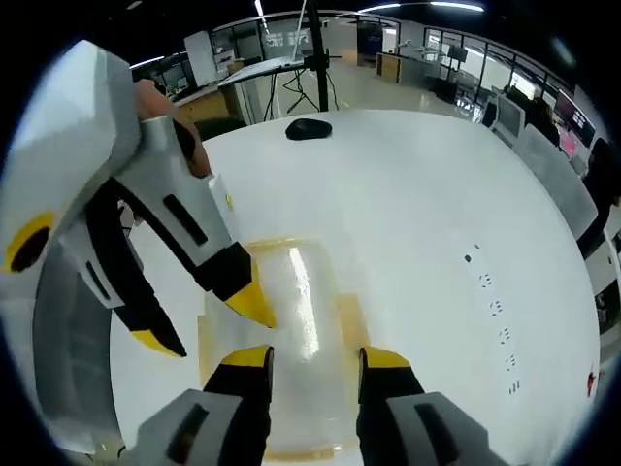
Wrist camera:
camera distance: the white table at (437, 214) less than the container lid at (303, 301)? Answer yes or no.
Answer: no
Find the depth of the spot at (469, 195). Measure in millimeters. A rough figure will do.
Answer: It's about 287 mm away.
Report the point-to-point distance between the spot at (469, 195) and the container lid at (303, 301). Measure in millimeters. A rough figure will do.
Answer: I'd say 346 mm.
